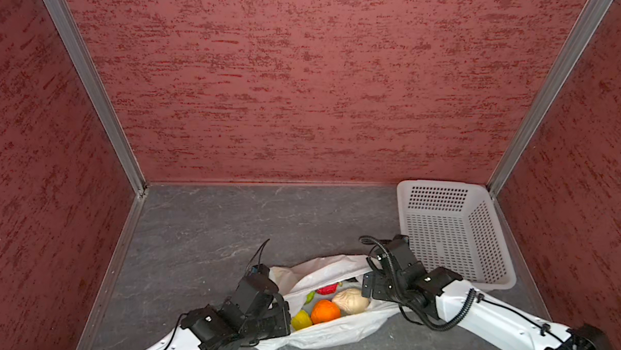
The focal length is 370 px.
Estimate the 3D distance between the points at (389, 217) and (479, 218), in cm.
25.7
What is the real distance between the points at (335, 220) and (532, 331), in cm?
70.8
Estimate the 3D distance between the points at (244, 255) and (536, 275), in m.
0.847
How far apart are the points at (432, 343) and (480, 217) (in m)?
0.409
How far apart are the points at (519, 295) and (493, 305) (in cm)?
55.1
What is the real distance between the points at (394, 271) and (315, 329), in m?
0.218
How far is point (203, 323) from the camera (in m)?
0.577
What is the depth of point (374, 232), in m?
1.131
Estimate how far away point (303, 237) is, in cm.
110.7
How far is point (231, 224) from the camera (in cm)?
113.8
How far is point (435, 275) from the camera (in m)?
0.637
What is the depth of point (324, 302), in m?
0.904
